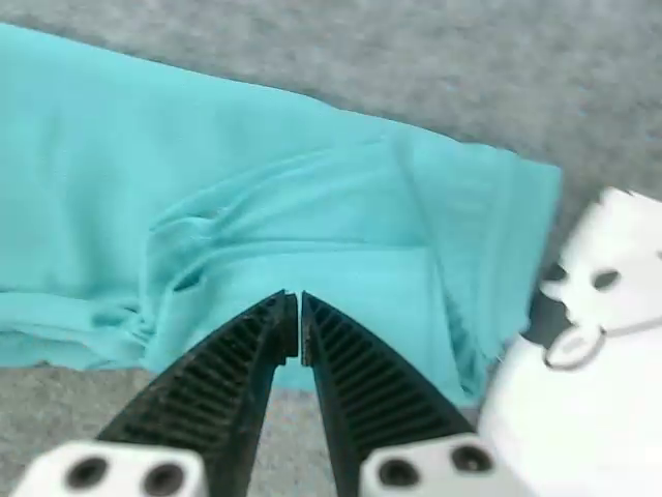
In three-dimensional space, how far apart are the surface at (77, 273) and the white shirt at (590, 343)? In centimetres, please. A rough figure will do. 21
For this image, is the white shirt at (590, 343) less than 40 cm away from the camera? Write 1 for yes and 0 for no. 1
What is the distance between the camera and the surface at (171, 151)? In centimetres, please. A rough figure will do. 18
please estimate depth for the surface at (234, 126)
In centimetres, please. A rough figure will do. 18
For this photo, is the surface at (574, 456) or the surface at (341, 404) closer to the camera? surface at (341, 404)
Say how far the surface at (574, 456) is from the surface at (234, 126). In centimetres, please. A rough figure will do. 20
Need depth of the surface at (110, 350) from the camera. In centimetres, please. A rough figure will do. 20
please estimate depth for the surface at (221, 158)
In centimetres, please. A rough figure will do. 18
